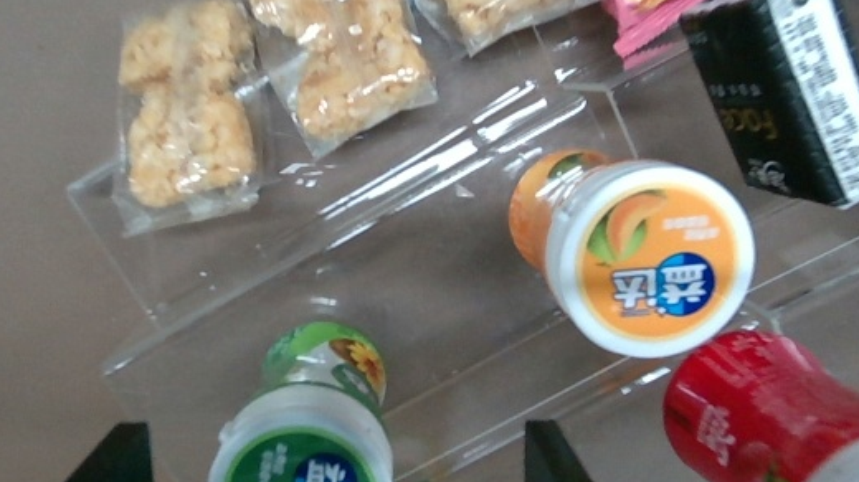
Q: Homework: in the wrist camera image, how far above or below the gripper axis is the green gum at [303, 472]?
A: down by 2.7 cm
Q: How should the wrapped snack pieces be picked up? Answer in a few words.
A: Gently, without crushing them
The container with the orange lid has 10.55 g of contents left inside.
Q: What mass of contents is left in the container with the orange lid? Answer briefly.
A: 10.55 g
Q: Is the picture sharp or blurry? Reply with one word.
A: Blurry
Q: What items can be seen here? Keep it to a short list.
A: Wrapped snacks, plastic containers, black box, pink wrapper, clear trays
